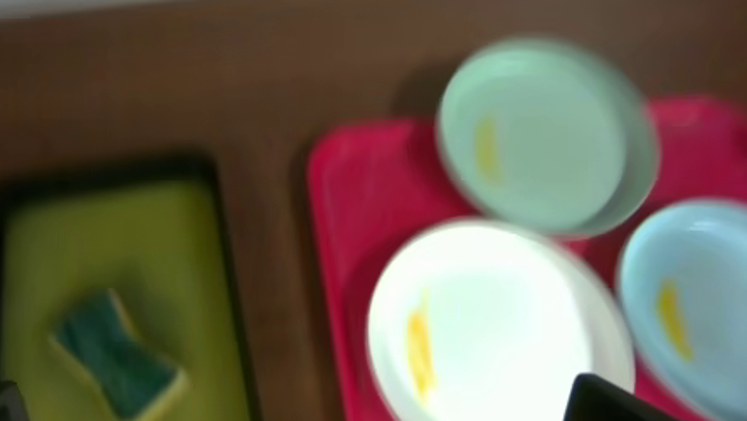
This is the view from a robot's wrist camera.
When the green sponge at (137, 379) is dragged toward the photo's centre, which side of it leads, left or right?
right

If the robot grabbed at the view's centre and missed the green sponge at (137, 379), which way should the next attempt move, right or left?
left

